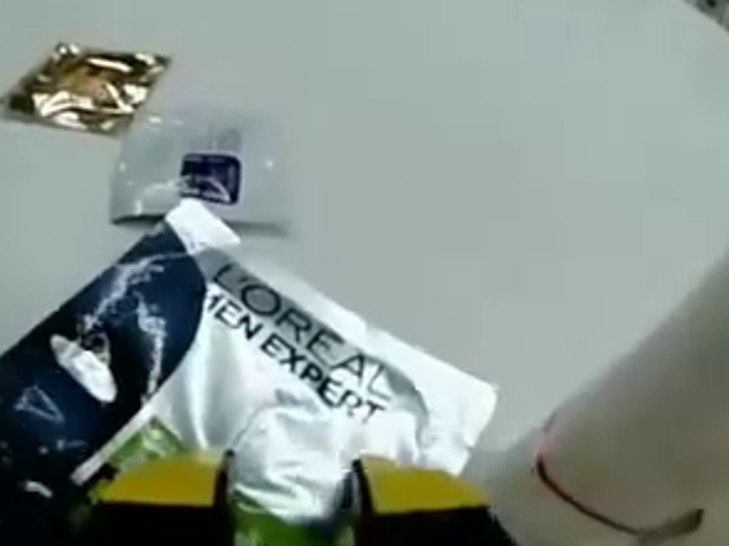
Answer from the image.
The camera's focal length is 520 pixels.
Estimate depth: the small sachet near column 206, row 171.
I'd estimate 18.1 centimeters.
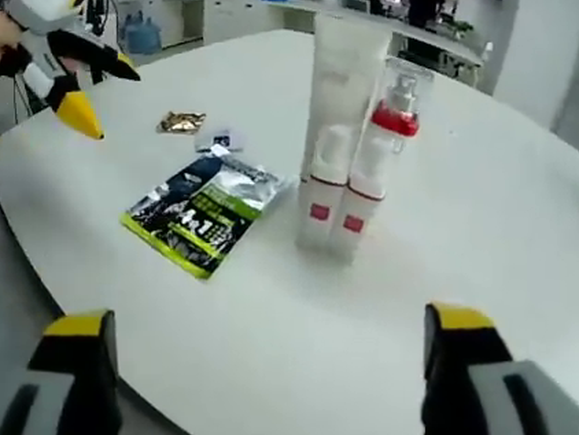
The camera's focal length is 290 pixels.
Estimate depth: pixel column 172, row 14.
I'd estimate 276.9 centimeters.
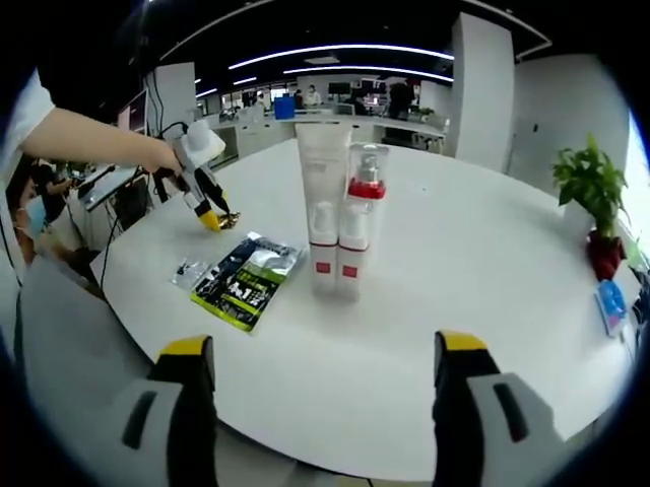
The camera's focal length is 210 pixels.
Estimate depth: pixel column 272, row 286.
I'd estimate 26.4 centimeters.
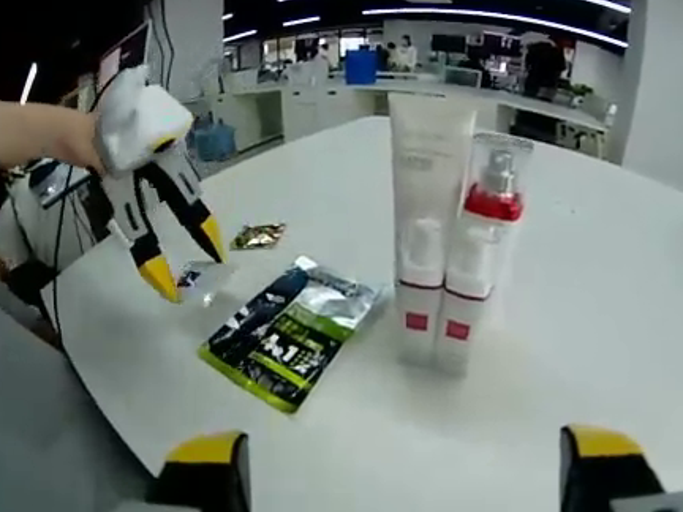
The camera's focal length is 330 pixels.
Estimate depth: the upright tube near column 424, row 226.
I'd estimate 19.0 centimeters.
